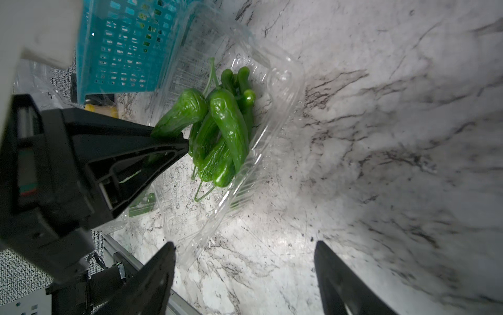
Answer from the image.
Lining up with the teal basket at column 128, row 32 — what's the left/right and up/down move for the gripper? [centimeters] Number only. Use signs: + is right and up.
[-14.1, 11.4]
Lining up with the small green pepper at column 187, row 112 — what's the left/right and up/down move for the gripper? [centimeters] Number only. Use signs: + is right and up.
[-4.1, 5.6]
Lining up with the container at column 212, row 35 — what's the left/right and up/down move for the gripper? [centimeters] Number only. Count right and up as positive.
[-4.1, 11.0]
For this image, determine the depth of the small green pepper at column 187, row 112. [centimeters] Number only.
12.4
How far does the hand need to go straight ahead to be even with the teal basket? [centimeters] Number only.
18.5
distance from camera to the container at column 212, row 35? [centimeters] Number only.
21.4
